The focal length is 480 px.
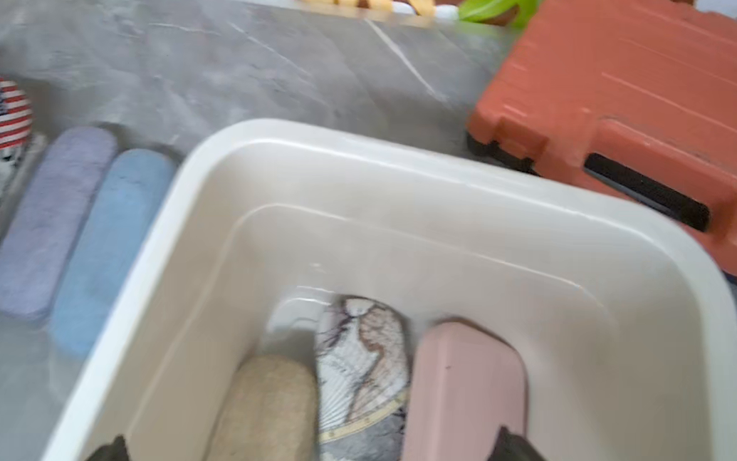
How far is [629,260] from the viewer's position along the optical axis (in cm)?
22.3

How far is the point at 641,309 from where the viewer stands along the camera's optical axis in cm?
23.1

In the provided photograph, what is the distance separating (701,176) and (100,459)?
409mm

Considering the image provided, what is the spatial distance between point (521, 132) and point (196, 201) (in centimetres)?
26.6

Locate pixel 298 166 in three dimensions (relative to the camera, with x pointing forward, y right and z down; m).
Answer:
(0.231, -0.035, -0.030)

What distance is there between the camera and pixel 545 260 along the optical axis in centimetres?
24.6

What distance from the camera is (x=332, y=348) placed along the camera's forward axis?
0.316 meters

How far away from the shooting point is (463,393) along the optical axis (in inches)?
11.88

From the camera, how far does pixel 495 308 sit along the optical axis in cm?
30.0

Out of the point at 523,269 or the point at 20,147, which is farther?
the point at 20,147

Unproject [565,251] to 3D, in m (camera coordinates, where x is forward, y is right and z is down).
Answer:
(0.236, 0.087, 0.008)

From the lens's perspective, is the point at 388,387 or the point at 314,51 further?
the point at 314,51

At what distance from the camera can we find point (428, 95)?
0.458 metres

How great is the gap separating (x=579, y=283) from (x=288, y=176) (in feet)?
0.491

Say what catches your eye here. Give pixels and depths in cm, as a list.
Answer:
- pink case (452, 438): 29.0 cm
- map-print case (359, 400): 30.7 cm
- cream tub (426, 183): 22.2 cm

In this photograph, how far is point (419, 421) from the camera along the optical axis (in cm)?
29.6

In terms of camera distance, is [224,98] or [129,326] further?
[224,98]

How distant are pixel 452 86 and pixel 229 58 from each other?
0.221 metres
